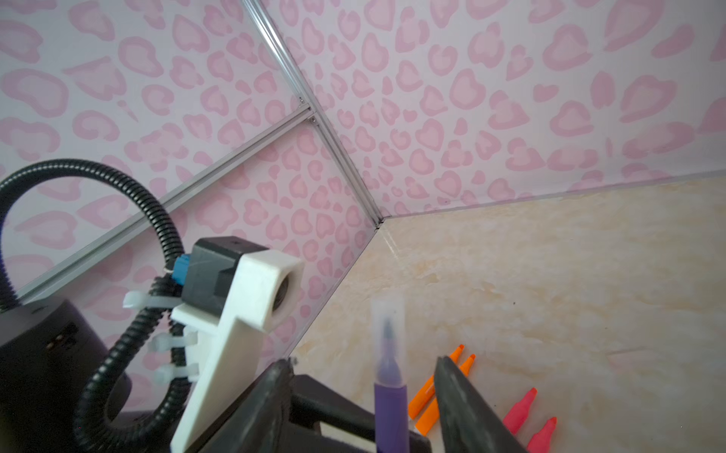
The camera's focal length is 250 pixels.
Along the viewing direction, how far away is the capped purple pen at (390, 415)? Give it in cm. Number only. 11.0
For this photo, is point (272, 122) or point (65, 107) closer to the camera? point (65, 107)
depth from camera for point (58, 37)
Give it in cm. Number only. 43.6
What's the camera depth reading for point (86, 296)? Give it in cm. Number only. 43.8
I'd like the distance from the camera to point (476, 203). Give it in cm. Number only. 66.0
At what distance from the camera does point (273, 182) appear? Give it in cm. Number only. 68.0
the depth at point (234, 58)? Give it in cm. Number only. 62.7
